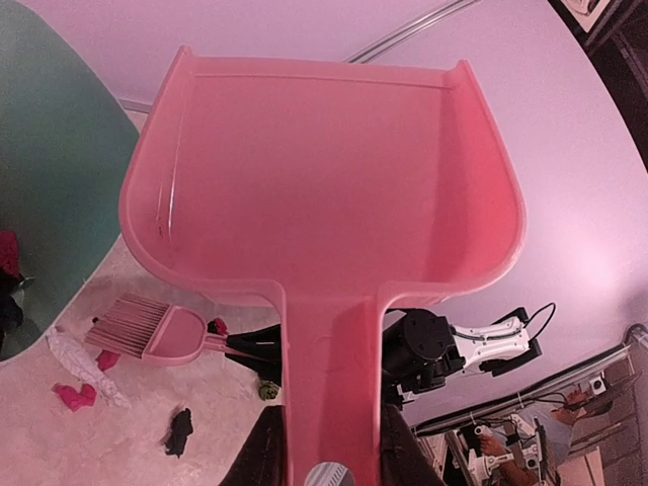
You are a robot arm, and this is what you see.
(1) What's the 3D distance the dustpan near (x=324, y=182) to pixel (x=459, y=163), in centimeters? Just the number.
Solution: 6.0
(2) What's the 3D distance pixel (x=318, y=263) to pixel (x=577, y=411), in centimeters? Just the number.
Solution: 104.6
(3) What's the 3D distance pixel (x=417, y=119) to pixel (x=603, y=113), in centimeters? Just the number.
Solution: 88.7
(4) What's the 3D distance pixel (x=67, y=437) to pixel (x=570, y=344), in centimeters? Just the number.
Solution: 106.3
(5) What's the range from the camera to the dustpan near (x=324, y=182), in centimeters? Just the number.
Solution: 14.4
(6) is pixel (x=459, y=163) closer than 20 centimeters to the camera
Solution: Yes.
